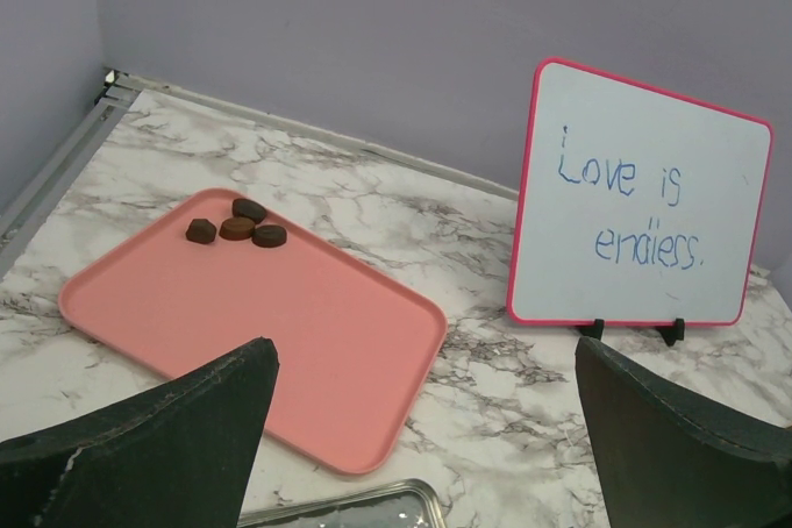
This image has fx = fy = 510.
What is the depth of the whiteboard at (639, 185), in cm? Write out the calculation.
Physical size ≈ 29.8 cm
Opposite edges: (615, 325), (657, 89)
Size in the image = √((657 - 615)² + (325 - 89)²) = 240 px
Depth = focal length · physical size / size in the image = 510 · 29.8 / 240 = 63.3 cm
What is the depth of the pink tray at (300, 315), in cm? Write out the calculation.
Physical size ≈ 31.2 cm
Opposite edges: (124, 242), (414, 402)
Size in the image = √((414 - 124)² + (402 - 242)²) = 331 px
Depth = focal length · physical size / size in the image = 510 · 31.2 / 331 = 48.1 cm
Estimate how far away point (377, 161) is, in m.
0.724
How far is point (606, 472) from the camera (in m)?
0.123
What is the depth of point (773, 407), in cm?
71.1
